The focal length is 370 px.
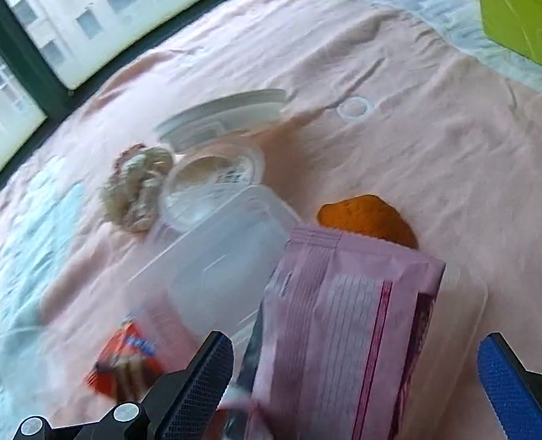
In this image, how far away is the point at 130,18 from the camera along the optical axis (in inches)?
20.54

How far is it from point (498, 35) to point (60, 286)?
422 mm

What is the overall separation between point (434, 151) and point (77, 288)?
0.932 ft

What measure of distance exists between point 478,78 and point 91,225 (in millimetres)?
341

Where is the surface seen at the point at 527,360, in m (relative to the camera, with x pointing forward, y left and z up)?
(0.118, -0.105, -0.060)

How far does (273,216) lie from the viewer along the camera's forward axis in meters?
0.176

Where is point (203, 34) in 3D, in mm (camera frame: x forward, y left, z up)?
(469, 108, 260)

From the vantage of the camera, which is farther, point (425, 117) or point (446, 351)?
point (425, 117)

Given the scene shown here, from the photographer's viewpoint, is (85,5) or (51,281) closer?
(51,281)

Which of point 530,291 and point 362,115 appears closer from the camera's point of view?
point 530,291

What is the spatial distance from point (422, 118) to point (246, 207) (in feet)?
0.435

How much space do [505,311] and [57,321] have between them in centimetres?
31.5

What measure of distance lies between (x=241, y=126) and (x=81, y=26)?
482 millimetres

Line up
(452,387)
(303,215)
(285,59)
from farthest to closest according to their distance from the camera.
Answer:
1. (285,59)
2. (303,215)
3. (452,387)

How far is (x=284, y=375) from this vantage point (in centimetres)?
12.0

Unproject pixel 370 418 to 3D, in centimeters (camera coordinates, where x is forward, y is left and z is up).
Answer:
(10.5, -3.0, -6.5)

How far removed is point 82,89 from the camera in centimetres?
53.4

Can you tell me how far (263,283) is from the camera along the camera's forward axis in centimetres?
17.5

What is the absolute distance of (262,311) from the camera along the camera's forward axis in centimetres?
13.2

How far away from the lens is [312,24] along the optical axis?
362mm

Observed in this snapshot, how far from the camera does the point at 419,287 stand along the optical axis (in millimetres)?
110

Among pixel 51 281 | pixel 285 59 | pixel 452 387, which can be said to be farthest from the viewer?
pixel 285 59

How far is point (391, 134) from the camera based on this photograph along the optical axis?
223 mm
